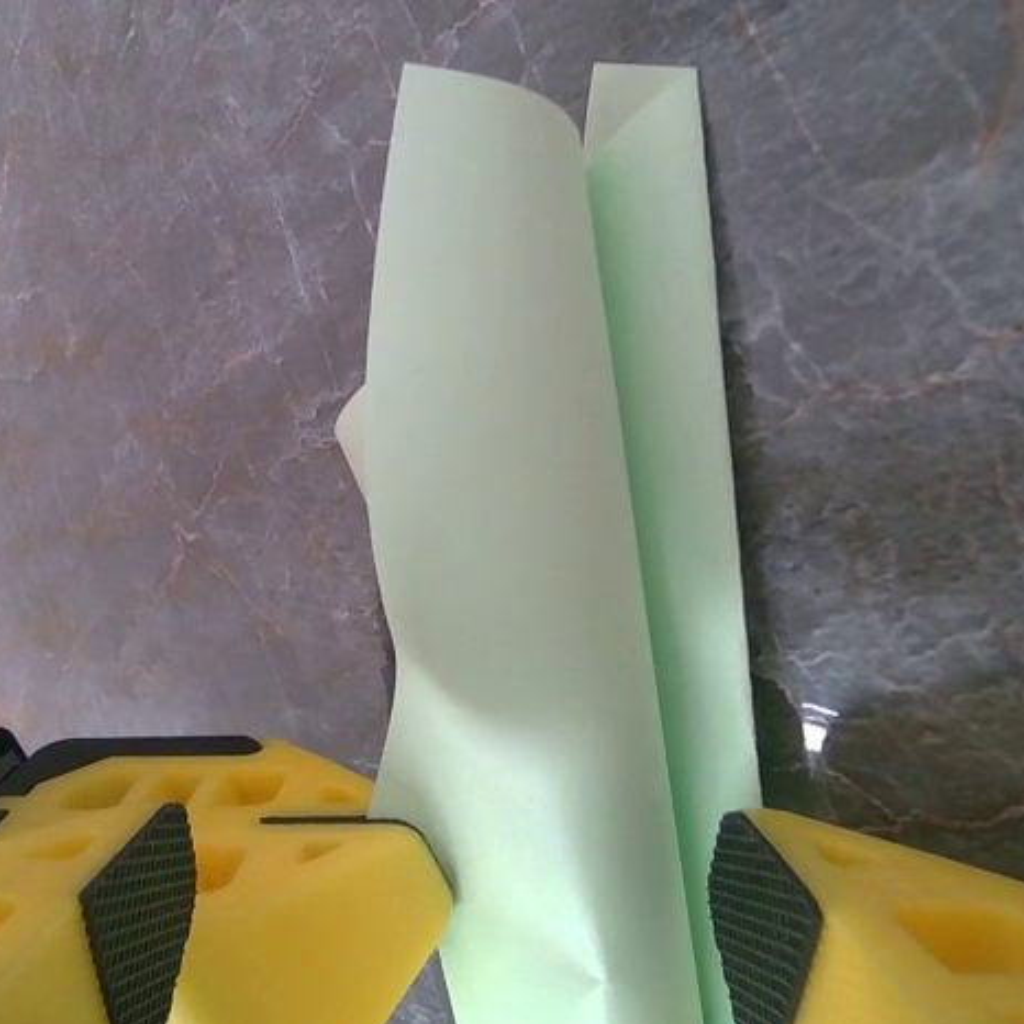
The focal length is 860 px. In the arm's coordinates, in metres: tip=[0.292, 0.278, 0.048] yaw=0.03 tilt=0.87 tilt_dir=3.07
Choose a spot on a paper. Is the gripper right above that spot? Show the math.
Paper: pixel (532, 737)
Spot straight below the gripper: (519, 803)
Offset right in the image ≈ 0.001 m
Offset up in the image ≈ 0.009 m
Image right, in the arm's axes = (cos(yaw), sin(yaw)) = (cos(0.03), sin(0.03)) = (1.000, 0.030)
Image up, in the arm's axes = (-sin(yaw), cos(yaw)) = (-0.030, 1.000)
Move = offset right · image right + offset up · image up = 0.001 · (1.000, 0.030) + 0.009 · (-0.030, 1.000) = (0.001, 0.009) m
Target = tip + move = (0.292, 0.278) + (0.001, 0.009) = (0.293, 0.287) m
Length of the move = √(0.001² + 0.009²) = 0.009 m
Lined up (within 0.02 m)? 0.009 < 0.02, so yes
